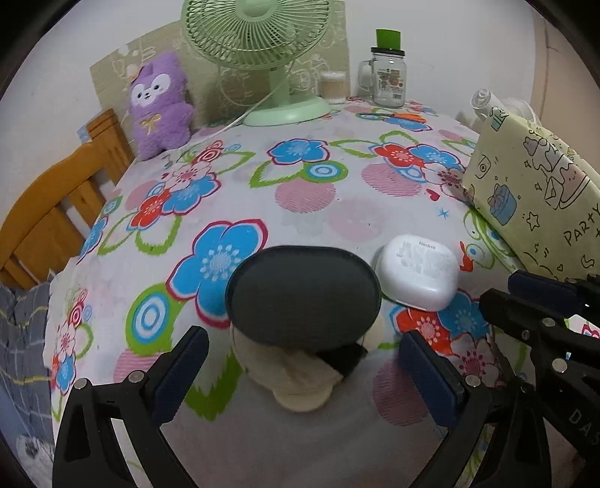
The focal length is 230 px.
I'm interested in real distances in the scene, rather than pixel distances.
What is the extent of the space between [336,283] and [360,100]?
51.5 centimetres

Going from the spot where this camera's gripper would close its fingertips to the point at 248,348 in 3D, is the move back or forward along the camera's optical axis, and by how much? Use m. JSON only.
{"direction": "back", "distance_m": 0.021}

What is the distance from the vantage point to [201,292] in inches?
5.63

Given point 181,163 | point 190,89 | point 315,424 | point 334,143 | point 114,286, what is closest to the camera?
point 315,424

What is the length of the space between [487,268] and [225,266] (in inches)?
7.54

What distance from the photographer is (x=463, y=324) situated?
11.0 centimetres

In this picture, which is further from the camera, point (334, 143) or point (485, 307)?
point (334, 143)

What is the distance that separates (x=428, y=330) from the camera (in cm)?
11.2

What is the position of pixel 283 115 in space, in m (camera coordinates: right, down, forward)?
(-0.032, -0.245, 0.328)

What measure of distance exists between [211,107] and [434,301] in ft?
1.77

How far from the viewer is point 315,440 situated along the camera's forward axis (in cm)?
8.5

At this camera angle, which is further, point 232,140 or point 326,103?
point 326,103

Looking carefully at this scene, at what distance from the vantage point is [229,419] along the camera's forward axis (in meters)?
0.09

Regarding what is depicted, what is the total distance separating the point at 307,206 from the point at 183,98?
1.232 ft

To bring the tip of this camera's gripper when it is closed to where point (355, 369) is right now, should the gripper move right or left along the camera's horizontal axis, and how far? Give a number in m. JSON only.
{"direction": "right", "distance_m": 0.027}

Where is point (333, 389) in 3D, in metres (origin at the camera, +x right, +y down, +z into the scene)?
(0.015, 0.062, 0.100)

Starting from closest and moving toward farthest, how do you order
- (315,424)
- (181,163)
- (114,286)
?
(315,424), (114,286), (181,163)

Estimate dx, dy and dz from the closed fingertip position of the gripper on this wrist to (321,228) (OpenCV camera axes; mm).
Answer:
(14, -60, 37)

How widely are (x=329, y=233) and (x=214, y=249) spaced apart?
8.7 centimetres

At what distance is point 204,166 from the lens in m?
0.26

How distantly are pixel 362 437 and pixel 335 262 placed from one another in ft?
0.29

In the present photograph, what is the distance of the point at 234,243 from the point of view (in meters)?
0.17

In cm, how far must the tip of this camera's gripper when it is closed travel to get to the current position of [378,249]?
7.0

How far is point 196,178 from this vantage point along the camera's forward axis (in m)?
0.25

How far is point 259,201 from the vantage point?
198mm

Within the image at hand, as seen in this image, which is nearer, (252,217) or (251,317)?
(251,317)

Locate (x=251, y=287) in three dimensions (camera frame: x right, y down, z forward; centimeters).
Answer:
(-2.5, 1.2, 11.2)
